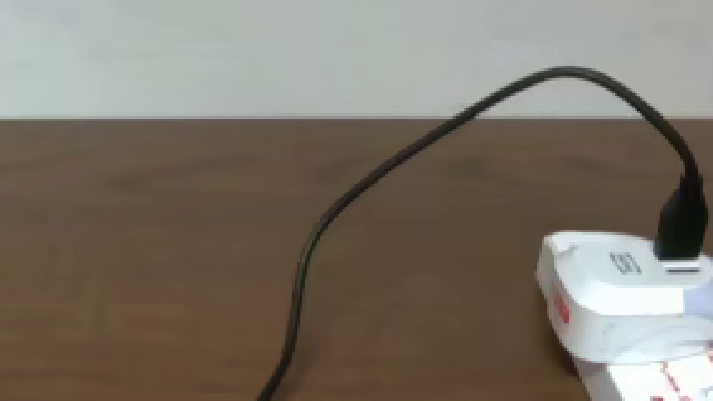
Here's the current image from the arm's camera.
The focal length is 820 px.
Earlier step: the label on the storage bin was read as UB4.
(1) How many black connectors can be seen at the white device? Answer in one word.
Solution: One
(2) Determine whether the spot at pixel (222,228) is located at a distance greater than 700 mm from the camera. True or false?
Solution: False.
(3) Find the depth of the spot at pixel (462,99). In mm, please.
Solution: 626 mm.
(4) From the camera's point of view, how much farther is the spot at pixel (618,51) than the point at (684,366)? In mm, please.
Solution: 275 mm.
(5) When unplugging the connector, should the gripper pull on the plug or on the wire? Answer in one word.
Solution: Plug
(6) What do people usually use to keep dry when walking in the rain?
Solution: An umbrella or a raincoat
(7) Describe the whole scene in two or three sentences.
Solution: A black cable curves across a brown surface with a pale area behind it. On the right, its black connector is at the top of a white device with some red and grey markings. The rest of the brown surface is clear.
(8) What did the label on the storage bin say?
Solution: UB4
